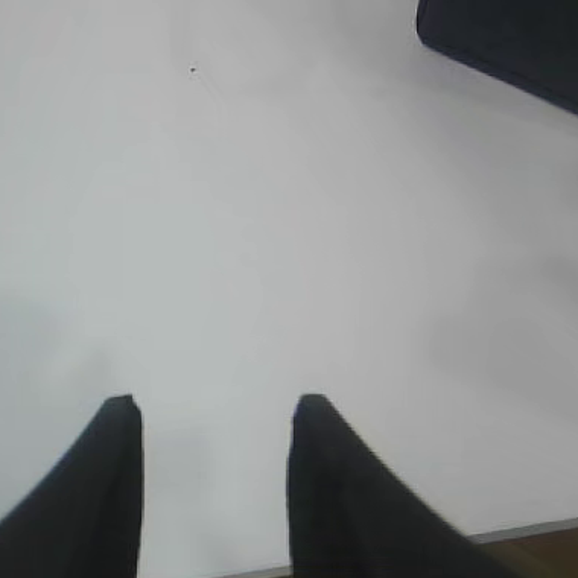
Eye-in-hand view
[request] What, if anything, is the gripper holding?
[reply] The gripper isn't holding anything.
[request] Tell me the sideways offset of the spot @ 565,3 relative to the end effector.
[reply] Taken left-right from the claw, the spot @ 565,3 is located 7.1 inches to the right.
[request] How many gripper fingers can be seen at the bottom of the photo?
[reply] Two gripper fingers can be seen.
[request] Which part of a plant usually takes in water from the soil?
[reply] The roots
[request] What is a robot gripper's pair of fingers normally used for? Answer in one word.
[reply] Grasping
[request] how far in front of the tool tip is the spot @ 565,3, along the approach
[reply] To be level with the spot @ 565,3, the gripper must still advance 11.9 inches.
